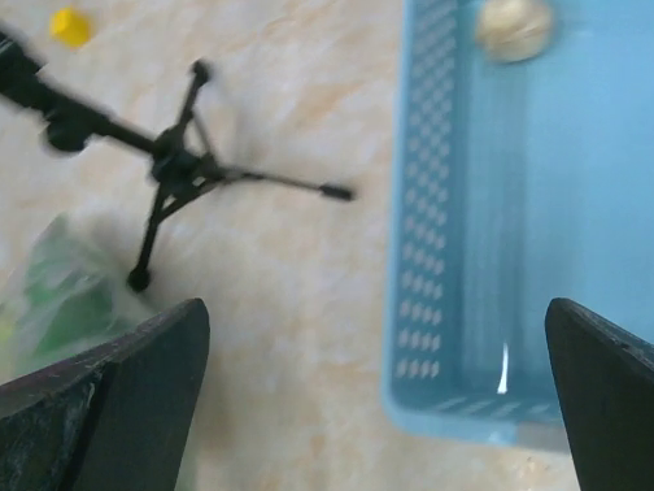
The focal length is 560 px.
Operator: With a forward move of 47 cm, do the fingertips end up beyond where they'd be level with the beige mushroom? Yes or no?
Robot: yes
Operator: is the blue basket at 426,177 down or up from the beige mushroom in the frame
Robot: down
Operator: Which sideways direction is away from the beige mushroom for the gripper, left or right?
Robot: left
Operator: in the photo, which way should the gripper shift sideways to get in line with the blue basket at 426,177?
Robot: right
